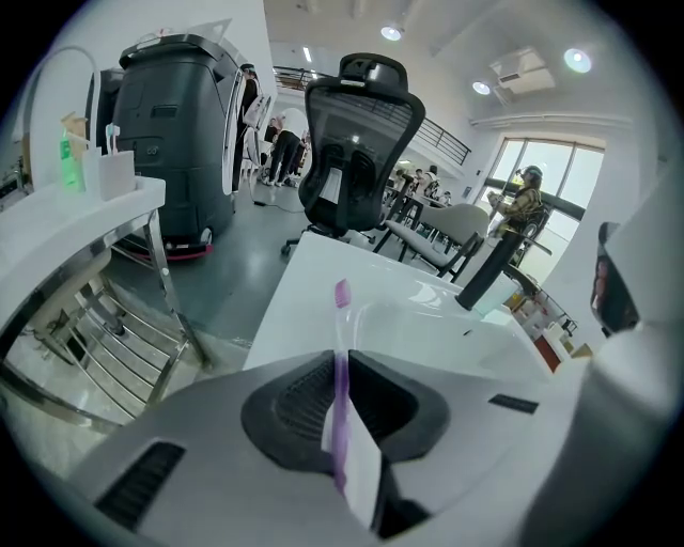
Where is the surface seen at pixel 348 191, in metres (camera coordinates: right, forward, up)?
(0.037, 0.709, 0.382)

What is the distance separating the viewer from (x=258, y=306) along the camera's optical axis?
2.155 feet

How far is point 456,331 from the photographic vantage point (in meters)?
0.232

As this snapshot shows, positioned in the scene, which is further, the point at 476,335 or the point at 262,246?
the point at 262,246

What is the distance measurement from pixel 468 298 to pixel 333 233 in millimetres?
701

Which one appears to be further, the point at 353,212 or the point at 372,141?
the point at 353,212

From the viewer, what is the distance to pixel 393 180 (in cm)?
414.9

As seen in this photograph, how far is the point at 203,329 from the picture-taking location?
482mm

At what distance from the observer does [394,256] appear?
163.6cm

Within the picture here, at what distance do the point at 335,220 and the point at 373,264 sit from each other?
0.575 metres

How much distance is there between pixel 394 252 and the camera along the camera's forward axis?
173.0 centimetres

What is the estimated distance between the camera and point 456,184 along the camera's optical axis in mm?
4896

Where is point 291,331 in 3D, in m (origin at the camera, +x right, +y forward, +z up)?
(-0.044, 0.136, -0.053)

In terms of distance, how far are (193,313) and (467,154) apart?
8.094 metres

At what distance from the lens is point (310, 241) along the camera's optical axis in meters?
0.260

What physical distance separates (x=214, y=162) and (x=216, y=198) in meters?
0.206

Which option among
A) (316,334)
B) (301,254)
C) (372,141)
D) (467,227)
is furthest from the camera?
(467,227)
